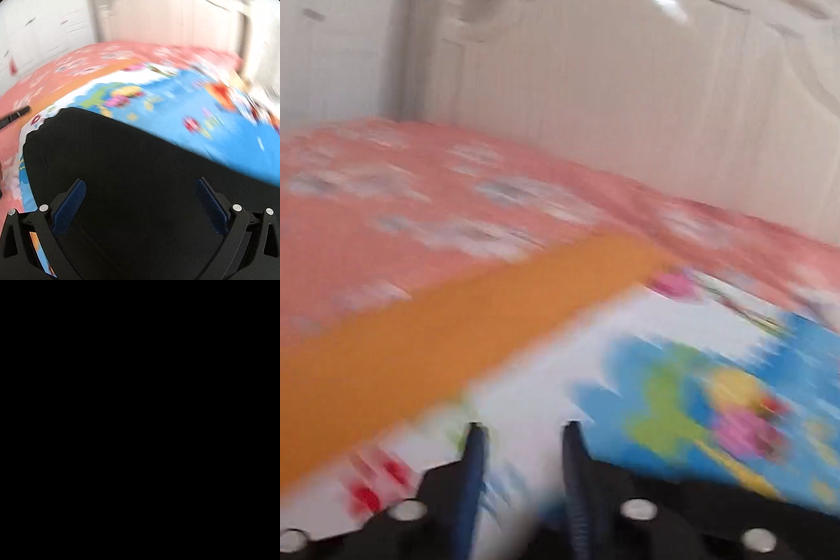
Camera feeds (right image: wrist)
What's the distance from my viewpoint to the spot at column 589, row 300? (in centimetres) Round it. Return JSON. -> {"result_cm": 42}
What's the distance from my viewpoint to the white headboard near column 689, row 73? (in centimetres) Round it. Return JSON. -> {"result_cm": 86}
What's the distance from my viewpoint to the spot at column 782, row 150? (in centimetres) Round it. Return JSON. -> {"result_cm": 78}
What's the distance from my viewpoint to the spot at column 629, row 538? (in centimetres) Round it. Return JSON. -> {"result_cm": 7}
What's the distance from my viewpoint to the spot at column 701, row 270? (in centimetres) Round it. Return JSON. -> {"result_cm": 59}
